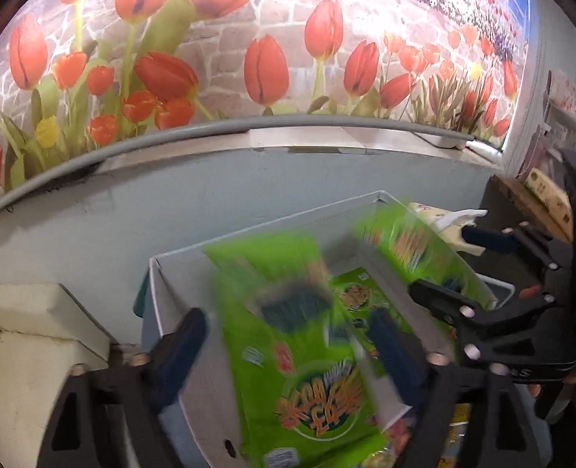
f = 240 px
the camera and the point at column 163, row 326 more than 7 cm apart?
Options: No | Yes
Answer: Yes
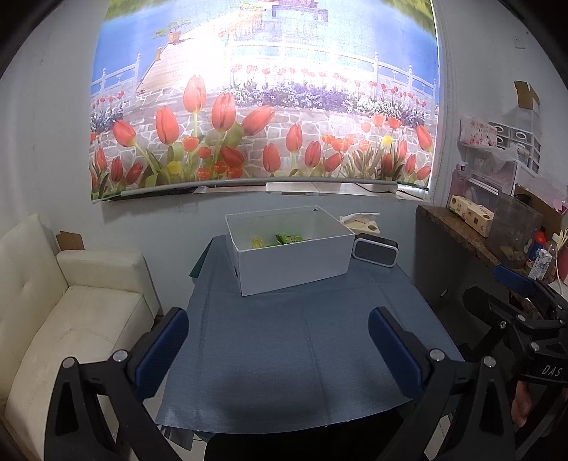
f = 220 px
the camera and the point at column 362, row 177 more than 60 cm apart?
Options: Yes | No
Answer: Yes
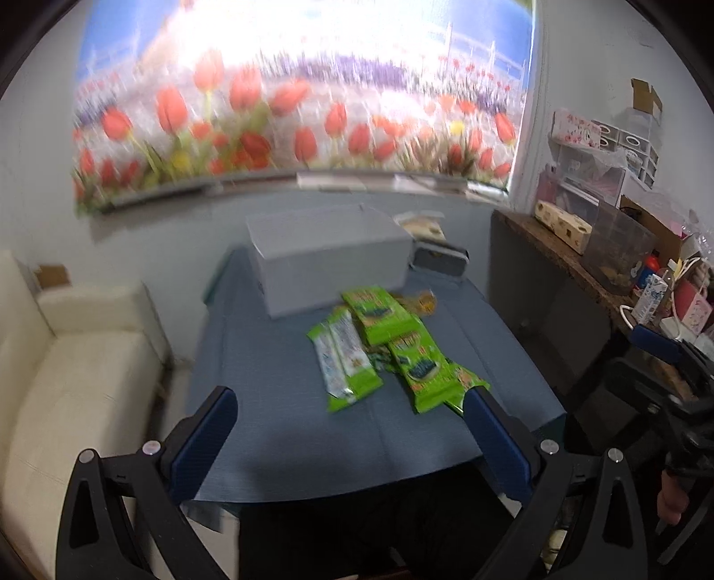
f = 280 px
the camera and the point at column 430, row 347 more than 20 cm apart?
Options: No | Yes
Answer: Yes
